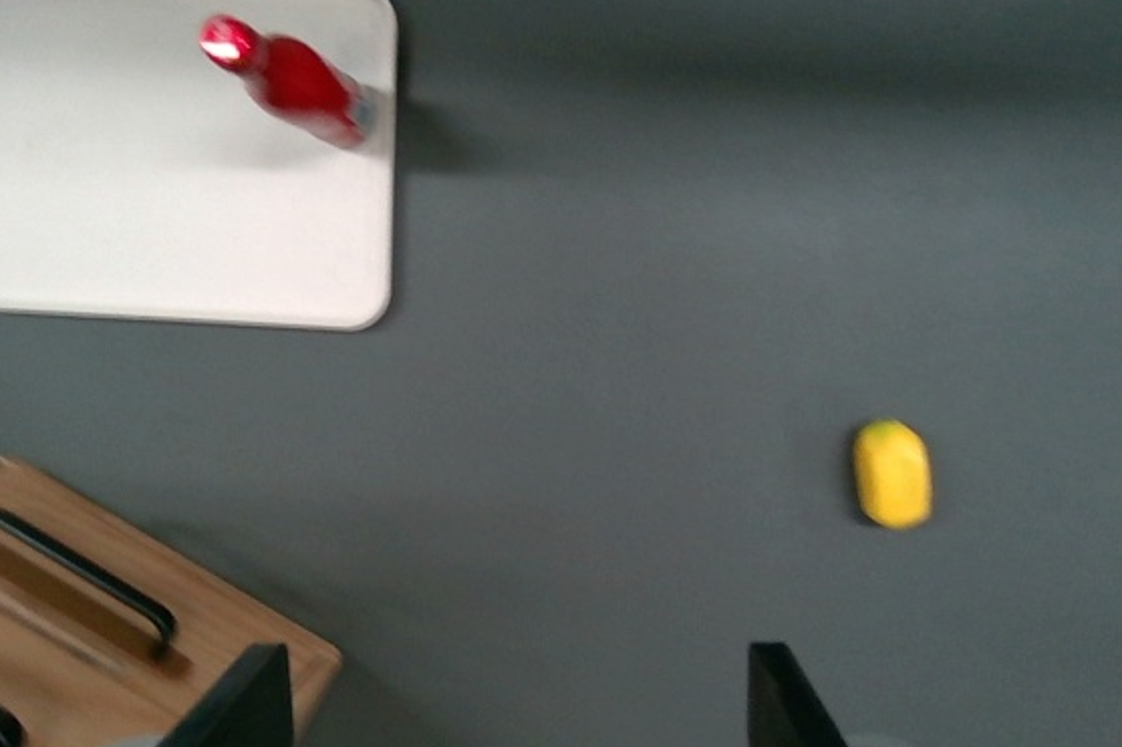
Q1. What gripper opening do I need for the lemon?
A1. 53mm

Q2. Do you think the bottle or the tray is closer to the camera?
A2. The bottle

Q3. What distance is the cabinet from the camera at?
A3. 530mm

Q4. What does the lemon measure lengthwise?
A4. 82mm

